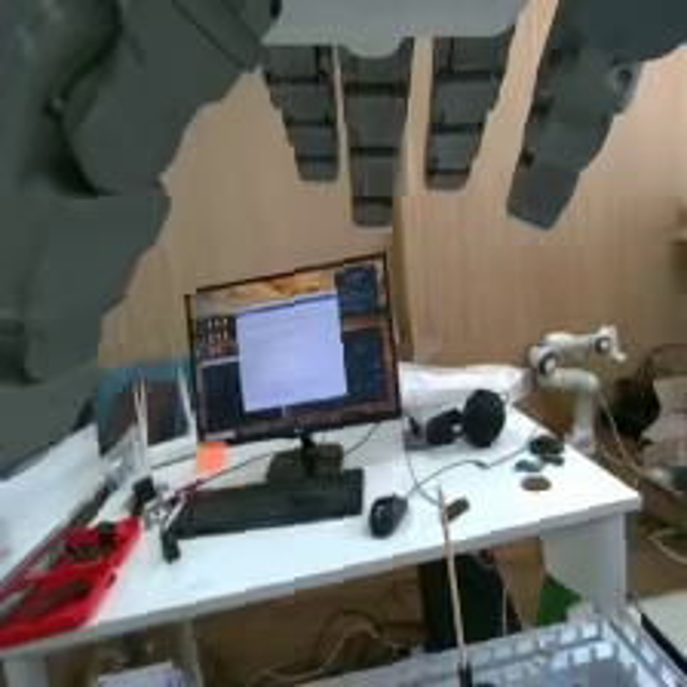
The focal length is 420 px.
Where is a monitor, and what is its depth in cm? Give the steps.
Pixel: (302, 354)
Opposite edges: (195, 371), (393, 350)
Size in pixels = √((393 - 195)² + (371 - 350)²) = 199 px
Real size ≈ 50.8 cm
Distance from the camera = focal length × real size / size in pixels = 420 × 50.8 / 199 = 107.2 cm
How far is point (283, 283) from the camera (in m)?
1.068
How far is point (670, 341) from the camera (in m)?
2.712
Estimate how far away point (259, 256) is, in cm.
254.9
